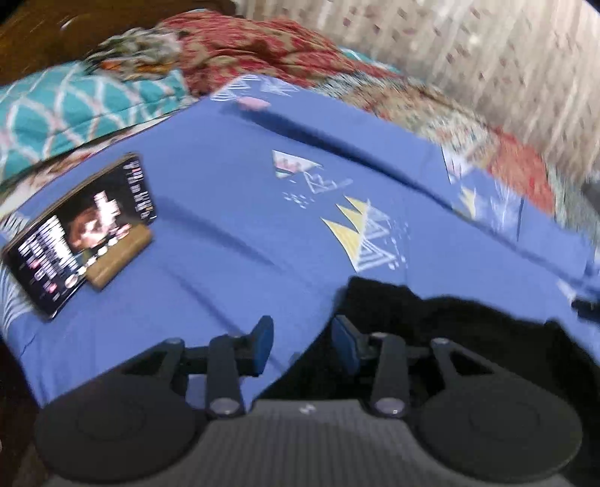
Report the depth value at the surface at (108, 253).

20.9 cm.

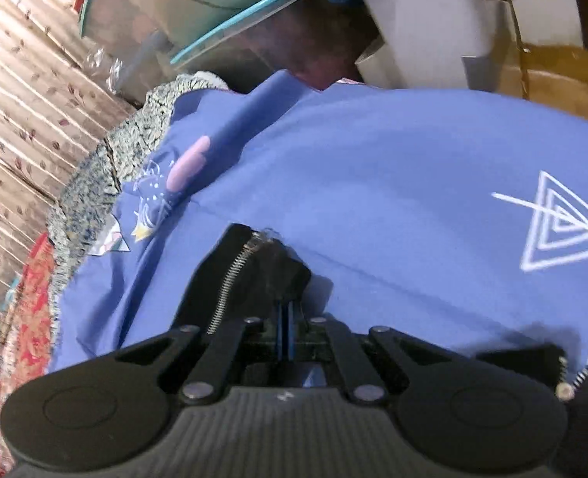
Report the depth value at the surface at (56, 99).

75.3 cm.

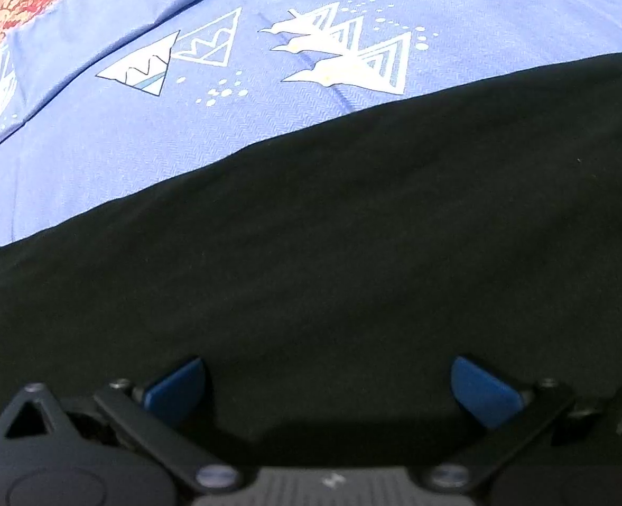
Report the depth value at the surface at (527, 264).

13.5 cm.

